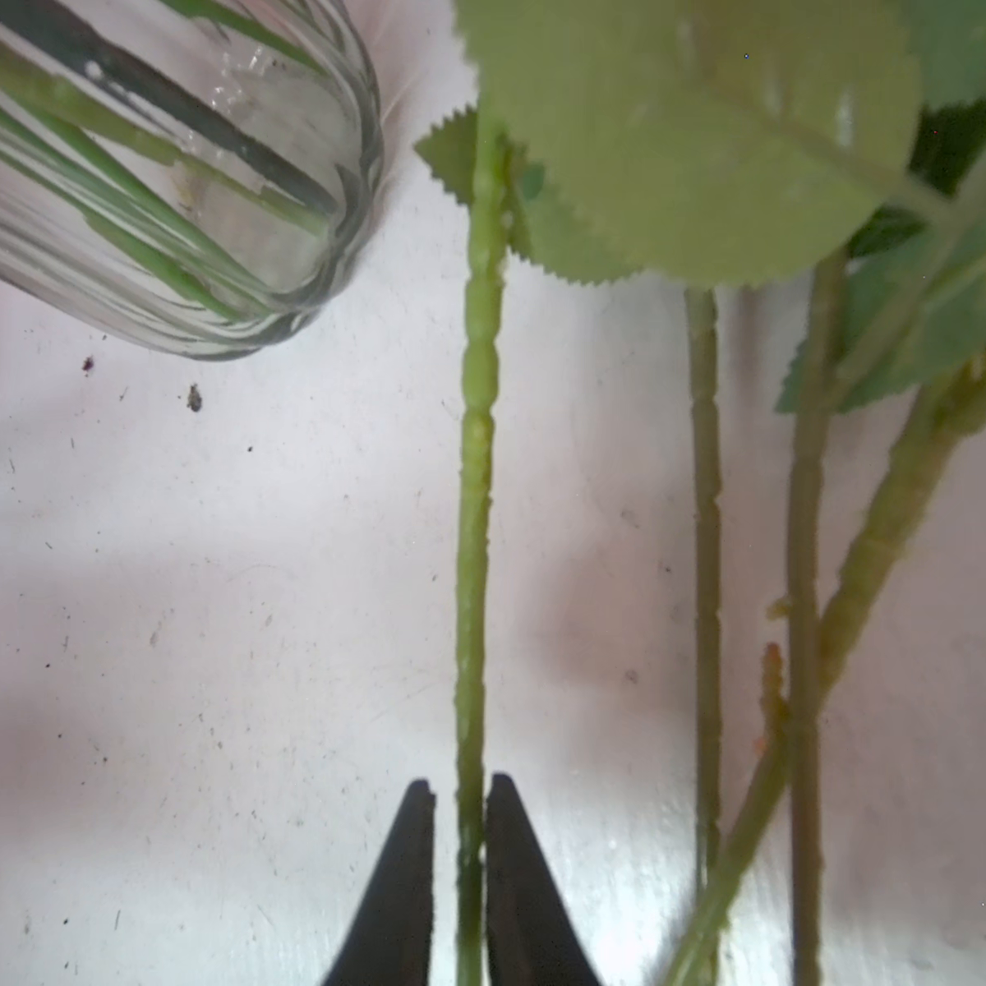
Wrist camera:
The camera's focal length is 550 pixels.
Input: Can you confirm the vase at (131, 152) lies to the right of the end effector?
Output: No
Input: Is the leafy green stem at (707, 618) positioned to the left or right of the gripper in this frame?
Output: Hmm, right.
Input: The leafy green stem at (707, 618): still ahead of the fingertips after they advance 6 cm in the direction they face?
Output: No
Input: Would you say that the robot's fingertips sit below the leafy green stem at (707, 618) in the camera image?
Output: Yes.
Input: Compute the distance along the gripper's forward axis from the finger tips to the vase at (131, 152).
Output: Approx. 6.3 cm.
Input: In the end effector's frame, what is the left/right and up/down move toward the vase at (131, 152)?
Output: It's 6.7 cm to the left and 9.5 cm up.
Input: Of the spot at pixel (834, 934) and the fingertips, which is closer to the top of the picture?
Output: The fingertips are closer to the top edge than the spot at pixel (834, 934).
